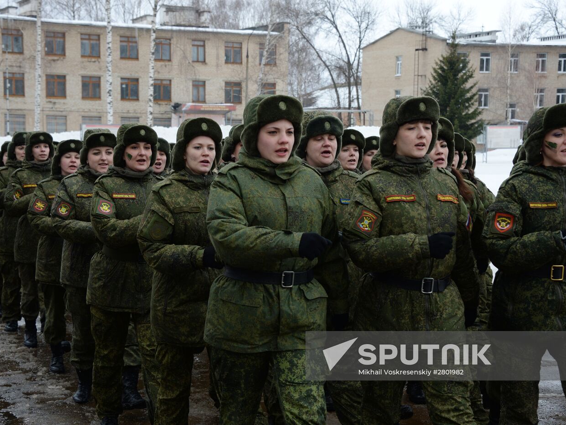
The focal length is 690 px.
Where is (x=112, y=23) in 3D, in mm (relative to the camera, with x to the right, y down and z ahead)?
(-11847, -13126, 47559)

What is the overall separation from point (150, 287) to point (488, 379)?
260 cm

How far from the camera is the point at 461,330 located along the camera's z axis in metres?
4.02

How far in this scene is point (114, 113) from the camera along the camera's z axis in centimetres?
4553

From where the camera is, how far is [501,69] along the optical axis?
53787mm

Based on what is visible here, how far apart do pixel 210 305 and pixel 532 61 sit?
2194 inches

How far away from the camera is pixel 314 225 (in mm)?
3871

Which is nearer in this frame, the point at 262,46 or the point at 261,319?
the point at 261,319

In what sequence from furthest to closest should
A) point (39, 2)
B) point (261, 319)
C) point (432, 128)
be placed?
1. point (39, 2)
2. point (432, 128)
3. point (261, 319)

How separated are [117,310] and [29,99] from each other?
42889 mm

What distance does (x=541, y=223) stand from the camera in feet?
14.3

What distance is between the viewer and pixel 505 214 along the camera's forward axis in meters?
4.37

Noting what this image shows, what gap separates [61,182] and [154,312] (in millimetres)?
2224

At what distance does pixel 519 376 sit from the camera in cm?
441

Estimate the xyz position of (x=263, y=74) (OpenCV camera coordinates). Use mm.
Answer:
(-1320, -9506, 47312)

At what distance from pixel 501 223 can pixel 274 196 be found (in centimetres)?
156

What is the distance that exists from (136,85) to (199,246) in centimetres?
4338

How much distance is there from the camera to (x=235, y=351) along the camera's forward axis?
146 inches

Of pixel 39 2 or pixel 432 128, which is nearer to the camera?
pixel 432 128

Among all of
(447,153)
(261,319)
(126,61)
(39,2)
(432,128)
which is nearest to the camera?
(261,319)

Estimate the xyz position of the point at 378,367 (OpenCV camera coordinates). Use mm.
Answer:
(578, 942, 4164)

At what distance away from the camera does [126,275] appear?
5.27 metres

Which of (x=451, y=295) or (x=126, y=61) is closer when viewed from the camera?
(x=451, y=295)
